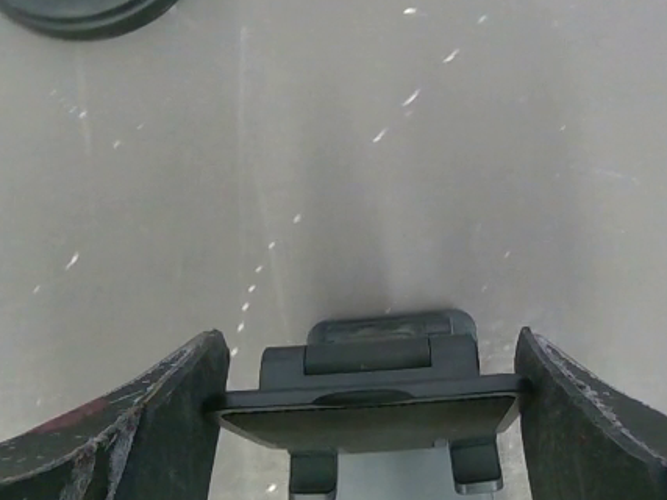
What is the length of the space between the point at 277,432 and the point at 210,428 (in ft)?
0.067

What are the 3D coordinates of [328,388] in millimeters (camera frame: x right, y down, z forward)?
(-1, 29, 128)

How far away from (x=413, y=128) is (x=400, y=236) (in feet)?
0.162

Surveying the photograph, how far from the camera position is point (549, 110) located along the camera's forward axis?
0.272 metres

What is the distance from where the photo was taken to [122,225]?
27.5 centimetres

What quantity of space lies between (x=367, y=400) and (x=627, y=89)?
0.221 metres

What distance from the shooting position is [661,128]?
0.877 ft

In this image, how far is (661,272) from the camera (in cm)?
25.8

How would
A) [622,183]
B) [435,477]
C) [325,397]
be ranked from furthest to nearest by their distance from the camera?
[622,183], [435,477], [325,397]

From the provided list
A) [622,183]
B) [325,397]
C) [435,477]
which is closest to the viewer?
[325,397]

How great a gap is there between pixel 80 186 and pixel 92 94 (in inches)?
1.67

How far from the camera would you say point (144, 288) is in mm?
271

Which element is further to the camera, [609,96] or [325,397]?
[609,96]

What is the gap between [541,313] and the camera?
0.259 metres

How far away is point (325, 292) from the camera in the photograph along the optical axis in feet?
0.872

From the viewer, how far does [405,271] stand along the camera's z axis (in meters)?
0.265

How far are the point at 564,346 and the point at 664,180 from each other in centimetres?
8.9

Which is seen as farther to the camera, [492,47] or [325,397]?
[492,47]

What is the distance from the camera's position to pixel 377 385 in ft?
0.415

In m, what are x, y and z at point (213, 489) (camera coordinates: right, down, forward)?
(-0.050, 0.100, 0.257)

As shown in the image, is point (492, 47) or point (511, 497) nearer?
point (511, 497)

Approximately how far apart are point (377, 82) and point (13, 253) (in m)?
0.176

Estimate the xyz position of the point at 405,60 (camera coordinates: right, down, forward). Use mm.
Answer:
(33, -86, 279)
